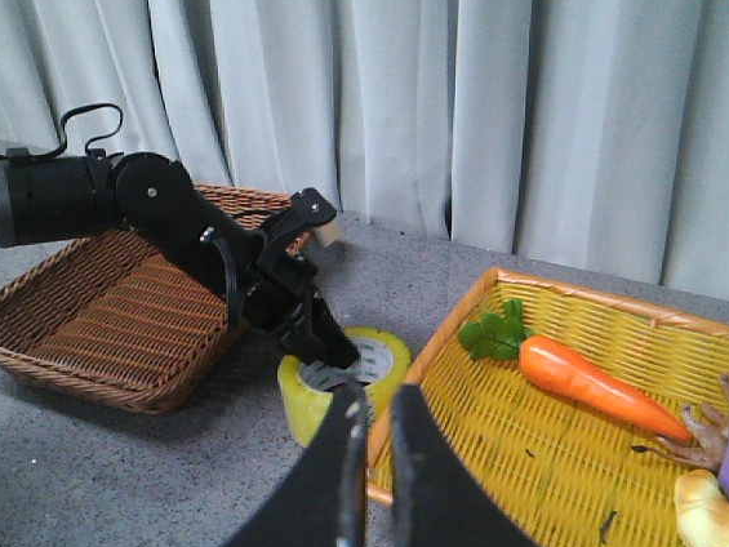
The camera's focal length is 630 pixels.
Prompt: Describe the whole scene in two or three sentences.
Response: A black robot arm extends from the left over an empty brown woven basket, with its gripper at a roll of yellow tape on a gray surface. On the right, a yellow woven basket holds an orange carrot with green leaves, a bread-like item and other objects partly out of view. Pale gray curtains hang across the background, and the dark fingers of another gripper show at the bottom edge.

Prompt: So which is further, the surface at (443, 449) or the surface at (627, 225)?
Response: the surface at (627, 225)

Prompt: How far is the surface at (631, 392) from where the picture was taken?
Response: 499mm

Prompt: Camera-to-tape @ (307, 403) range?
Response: 496mm

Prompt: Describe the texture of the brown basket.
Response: Woven, like wicker

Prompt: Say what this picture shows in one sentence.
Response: A black robot arm reaches toward a roll of yellow tape on a gray speckled surface, between a brown basket and a yellow basket holding a toy-like carrot and other items.

